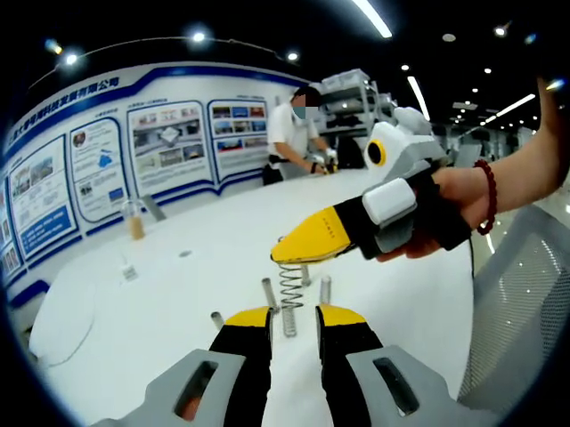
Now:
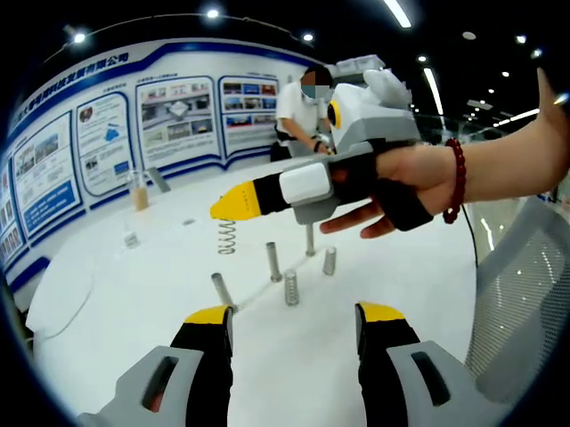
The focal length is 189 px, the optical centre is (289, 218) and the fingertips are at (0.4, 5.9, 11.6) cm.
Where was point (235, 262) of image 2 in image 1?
[234, 298]
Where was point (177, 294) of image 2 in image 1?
[179, 330]
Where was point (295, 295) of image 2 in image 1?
[292, 327]
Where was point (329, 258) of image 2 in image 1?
[325, 286]
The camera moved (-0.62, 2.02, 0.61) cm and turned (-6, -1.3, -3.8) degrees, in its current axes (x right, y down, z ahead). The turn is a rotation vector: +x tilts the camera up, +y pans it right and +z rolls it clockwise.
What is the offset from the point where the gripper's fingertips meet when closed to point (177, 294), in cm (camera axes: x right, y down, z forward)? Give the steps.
In image 1: (179, 330)
Lens distortion: too large to triangulate
Estimated depth ≈ 22.3 cm
Right of the camera ≈ -16.3 cm
Down from the camera ≈ 11.1 cm
Offset = (right, down, depth) - fingertips = (-16.3, 11.1, 22.3) - (0.4, 5.9, 11.6) = (-16.7, 5.2, 10.7) cm
Between the fingers? no
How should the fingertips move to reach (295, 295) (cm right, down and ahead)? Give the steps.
In image 1: (292, 327)
Lens distortion: too large to triangulate
Estimated depth ≈ 21.5 cm
Right of the camera ≈ 0.6 cm
Down from the camera ≈ 9.4 cm
Offset = (right, down, depth) - fingertips = (0.6, 9.4, 21.5) - (0.4, 5.9, 11.6) = (0.2, 3.5, 9.9) cm
Between the fingers? no
